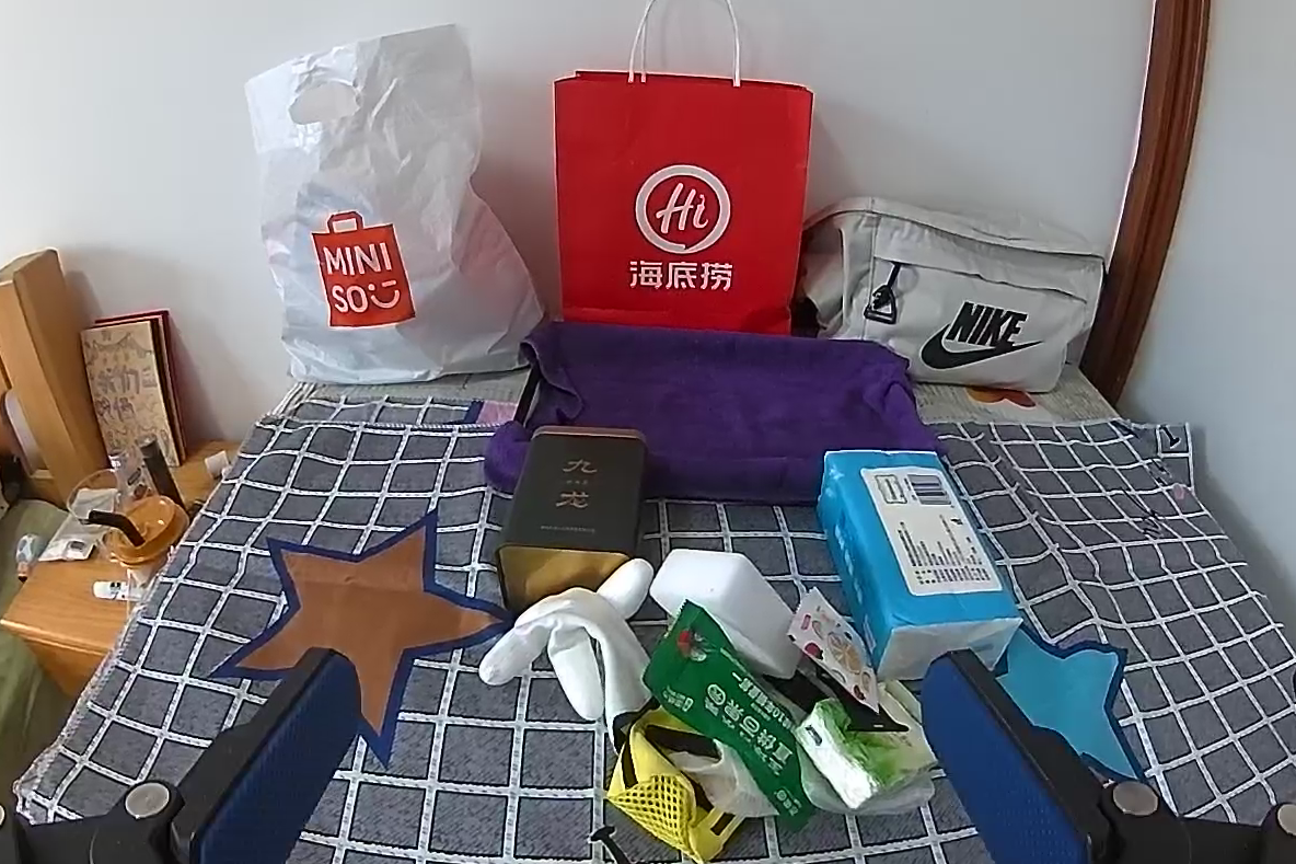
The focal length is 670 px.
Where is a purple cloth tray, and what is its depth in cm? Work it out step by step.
Position in the image: (720, 404)
Endpoints: (518, 406), (925, 424)
Size in pixels = sqrt((925 - 518)^2 + (424 - 406)^2) = 407 px
True size: about 34.4 cm
Depth = focal length * true size / size in pixels = 670 * 34.4 / 407 = 56.6 cm
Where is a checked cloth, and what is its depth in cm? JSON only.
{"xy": [458, 776], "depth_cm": 31.0}
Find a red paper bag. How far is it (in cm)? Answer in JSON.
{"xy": [682, 212], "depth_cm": 57.9}
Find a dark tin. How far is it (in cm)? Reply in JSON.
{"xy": [573, 508], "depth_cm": 39.2}
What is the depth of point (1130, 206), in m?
0.664
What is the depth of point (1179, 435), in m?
0.590
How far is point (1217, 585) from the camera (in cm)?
41.2
